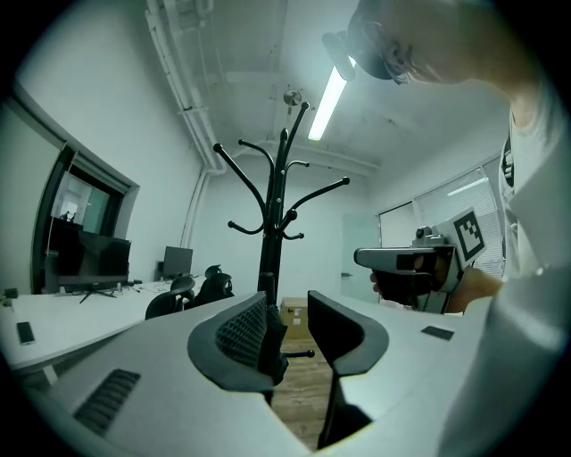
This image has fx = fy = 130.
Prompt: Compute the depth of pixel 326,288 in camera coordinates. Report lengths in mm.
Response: 2526 mm

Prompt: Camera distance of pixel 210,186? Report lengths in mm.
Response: 2554 mm

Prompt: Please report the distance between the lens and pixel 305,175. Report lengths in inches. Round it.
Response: 117 in

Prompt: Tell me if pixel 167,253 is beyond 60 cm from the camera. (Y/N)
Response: Y

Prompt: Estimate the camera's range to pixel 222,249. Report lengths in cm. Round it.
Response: 237 cm

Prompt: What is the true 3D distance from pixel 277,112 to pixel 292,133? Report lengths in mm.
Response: 2343 mm

